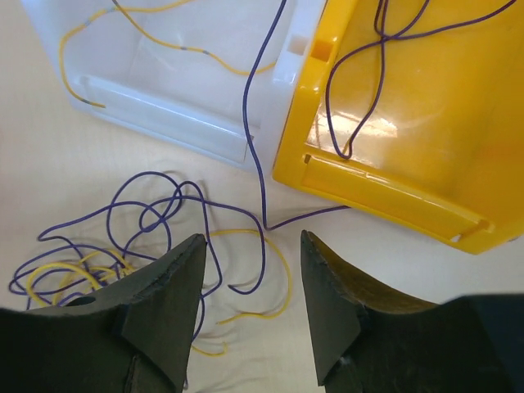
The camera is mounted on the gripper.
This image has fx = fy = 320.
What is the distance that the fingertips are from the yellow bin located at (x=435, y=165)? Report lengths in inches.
My estimate: 5.1 inches.
